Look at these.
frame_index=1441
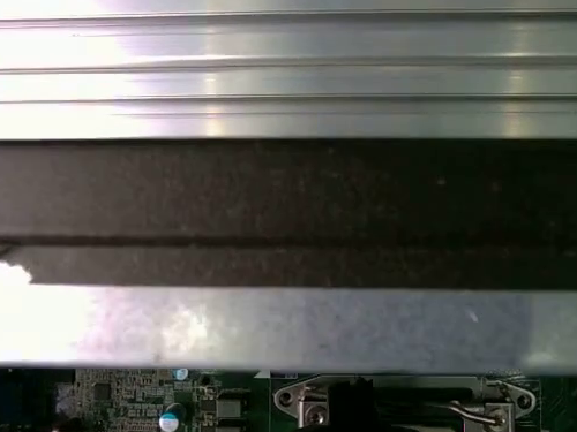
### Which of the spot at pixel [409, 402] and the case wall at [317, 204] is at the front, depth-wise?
case wall at [317, 204]

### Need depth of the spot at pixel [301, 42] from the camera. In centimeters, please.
21.4

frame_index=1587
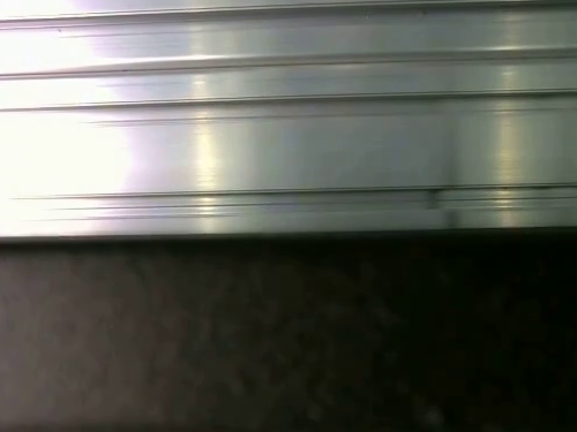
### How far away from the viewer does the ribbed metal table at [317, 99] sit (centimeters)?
19.5

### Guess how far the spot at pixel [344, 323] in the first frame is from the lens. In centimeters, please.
3.7

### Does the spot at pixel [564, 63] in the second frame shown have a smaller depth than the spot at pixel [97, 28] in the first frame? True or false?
true

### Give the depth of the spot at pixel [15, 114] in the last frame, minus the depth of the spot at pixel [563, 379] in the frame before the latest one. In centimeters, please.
3.6

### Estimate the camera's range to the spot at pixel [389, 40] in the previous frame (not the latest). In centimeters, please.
20.9

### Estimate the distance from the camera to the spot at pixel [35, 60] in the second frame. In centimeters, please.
20.9

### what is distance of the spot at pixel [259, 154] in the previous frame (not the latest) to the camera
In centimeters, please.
3.7

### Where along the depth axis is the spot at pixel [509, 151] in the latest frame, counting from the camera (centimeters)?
18.4

